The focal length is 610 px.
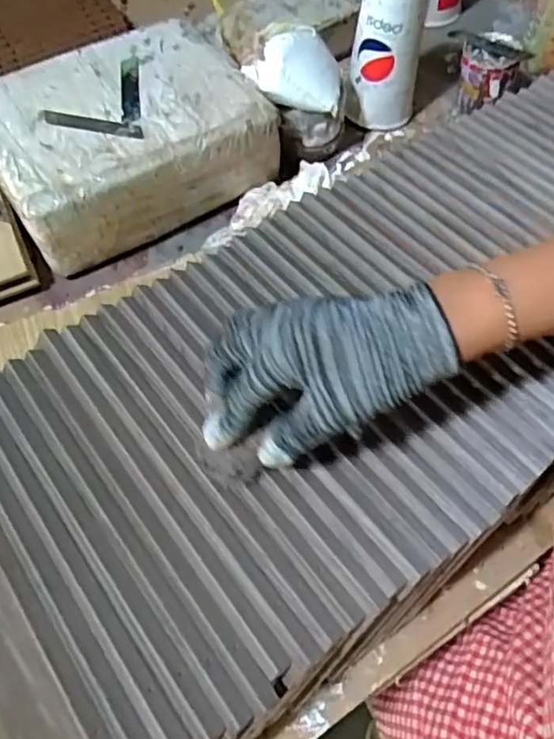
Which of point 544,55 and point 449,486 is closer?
point 449,486

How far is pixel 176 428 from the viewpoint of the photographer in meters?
0.420

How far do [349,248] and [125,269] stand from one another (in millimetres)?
255

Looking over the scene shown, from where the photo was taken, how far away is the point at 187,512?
1.268 ft

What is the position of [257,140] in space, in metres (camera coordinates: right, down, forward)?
(-0.020, -0.240, 0.631)

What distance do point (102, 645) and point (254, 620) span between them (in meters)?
0.087

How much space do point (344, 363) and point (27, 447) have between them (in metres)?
0.238

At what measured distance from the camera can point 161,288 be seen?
0.482 metres

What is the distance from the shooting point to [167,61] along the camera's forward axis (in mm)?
636

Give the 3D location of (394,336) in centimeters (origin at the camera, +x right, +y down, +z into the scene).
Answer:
(6.1, -1.7, 31.2)

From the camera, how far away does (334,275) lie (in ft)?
1.578

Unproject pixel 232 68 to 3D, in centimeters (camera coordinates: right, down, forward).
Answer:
(-4.6, -31.5, 62.8)

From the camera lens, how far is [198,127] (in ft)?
1.943

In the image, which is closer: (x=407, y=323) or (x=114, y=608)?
(x=407, y=323)

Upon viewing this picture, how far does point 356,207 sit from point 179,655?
367 mm

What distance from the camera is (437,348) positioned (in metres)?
0.311

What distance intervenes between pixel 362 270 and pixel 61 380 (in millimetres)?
243

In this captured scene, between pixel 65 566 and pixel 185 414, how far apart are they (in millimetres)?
118

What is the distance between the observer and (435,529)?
0.363 m

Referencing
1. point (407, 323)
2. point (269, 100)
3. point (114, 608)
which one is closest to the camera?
point (407, 323)

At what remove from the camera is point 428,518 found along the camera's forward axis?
0.368 m

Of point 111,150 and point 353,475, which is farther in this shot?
point 111,150

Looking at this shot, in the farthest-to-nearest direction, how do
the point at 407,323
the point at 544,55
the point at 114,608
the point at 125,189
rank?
the point at 544,55 → the point at 125,189 → the point at 114,608 → the point at 407,323
